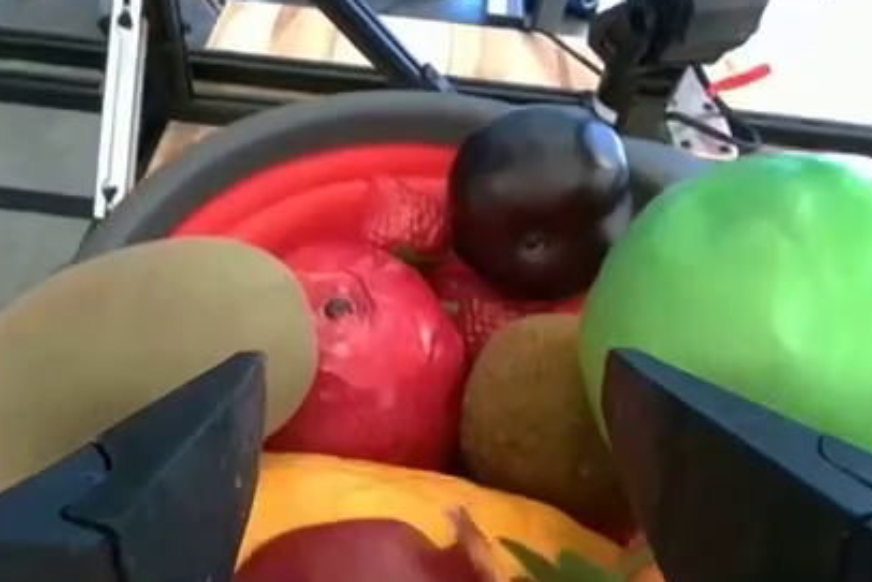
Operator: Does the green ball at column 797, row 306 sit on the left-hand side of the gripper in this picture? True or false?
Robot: false
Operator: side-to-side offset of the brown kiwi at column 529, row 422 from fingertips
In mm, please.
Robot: 25 mm to the right
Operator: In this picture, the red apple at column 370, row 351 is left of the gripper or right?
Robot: left
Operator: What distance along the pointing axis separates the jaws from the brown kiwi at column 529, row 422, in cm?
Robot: 5.2 cm
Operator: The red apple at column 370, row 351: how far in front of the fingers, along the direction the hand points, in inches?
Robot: 2.6 in
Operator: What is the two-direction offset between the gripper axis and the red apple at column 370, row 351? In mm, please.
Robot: 14 mm to the left and 27 mm down
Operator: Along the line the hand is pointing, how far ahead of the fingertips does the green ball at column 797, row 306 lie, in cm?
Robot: 1.2 cm
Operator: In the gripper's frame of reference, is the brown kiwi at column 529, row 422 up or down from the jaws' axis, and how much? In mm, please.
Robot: 40 mm down
